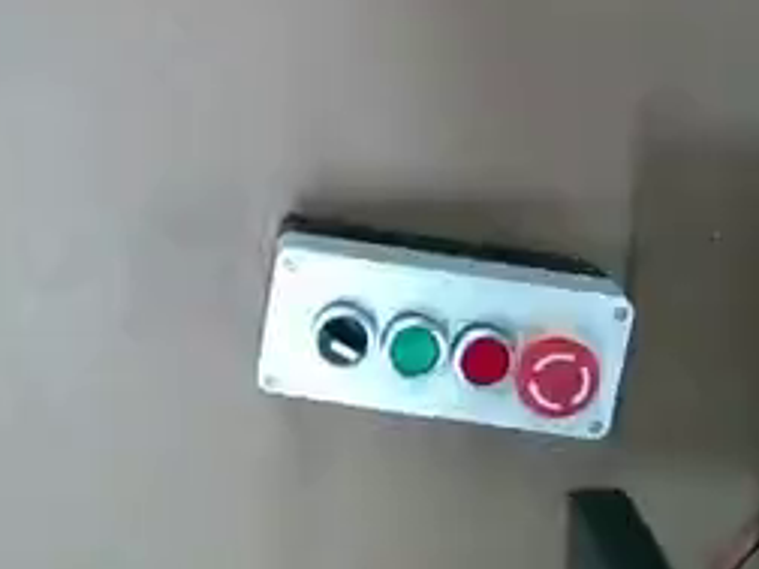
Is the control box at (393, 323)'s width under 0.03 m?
No
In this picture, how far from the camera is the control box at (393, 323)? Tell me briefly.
The camera is 0.542 m from the control box at (393, 323).
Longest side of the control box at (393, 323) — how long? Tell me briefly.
That's around 0.169 m.
